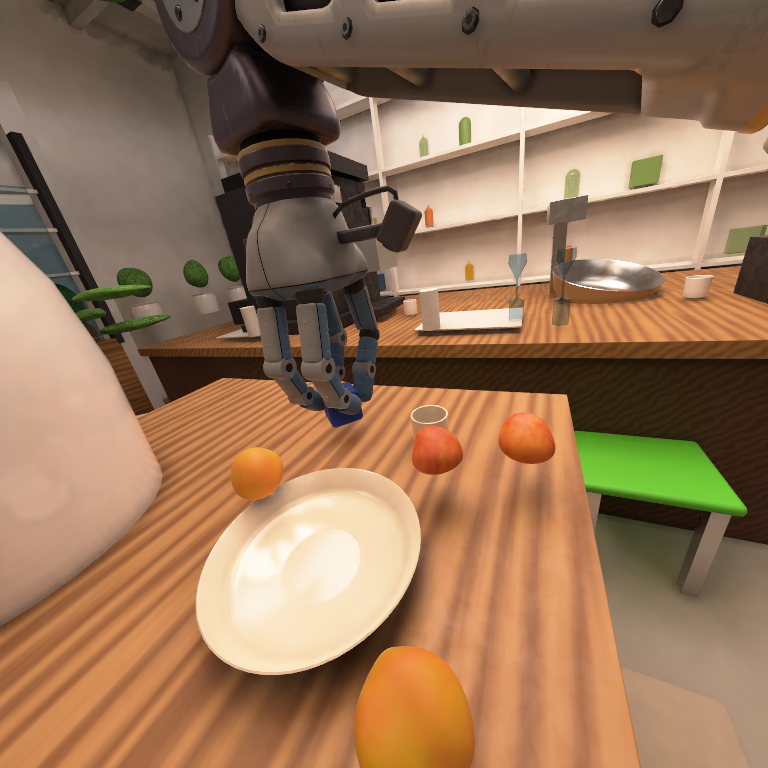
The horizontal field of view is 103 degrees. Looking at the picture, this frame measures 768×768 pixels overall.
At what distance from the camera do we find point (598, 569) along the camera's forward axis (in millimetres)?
412

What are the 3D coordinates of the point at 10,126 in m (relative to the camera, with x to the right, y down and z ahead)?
(-3.302, -2.276, 2.667)

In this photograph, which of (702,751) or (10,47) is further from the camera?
(10,47)

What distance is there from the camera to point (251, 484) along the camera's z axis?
20.18 inches

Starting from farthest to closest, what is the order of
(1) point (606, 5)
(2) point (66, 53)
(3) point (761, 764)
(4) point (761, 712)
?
(2) point (66, 53), (4) point (761, 712), (3) point (761, 764), (1) point (606, 5)

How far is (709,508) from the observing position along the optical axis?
1.007 m

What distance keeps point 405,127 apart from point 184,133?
3281 millimetres

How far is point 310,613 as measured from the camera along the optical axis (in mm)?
404

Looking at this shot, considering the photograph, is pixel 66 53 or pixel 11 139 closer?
pixel 11 139

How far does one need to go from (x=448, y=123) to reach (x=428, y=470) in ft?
11.506

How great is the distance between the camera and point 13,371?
1.509ft

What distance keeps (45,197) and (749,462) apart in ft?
15.176

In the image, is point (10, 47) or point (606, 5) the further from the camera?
point (10, 47)

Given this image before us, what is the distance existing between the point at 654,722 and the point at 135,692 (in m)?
1.398

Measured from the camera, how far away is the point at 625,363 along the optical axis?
4.127ft

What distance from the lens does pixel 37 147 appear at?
2.816m

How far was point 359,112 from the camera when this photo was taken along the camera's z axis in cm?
307.2

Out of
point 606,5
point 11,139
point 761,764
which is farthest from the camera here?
point 11,139

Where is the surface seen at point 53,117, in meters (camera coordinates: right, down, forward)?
(-3.291, -2.654, 3.004)

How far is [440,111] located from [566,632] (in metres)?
3.753

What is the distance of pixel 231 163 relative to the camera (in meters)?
3.888

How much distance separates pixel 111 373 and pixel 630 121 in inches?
143.71

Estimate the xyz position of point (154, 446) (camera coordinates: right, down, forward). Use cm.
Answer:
(-70.1, 19.1, 92.2)
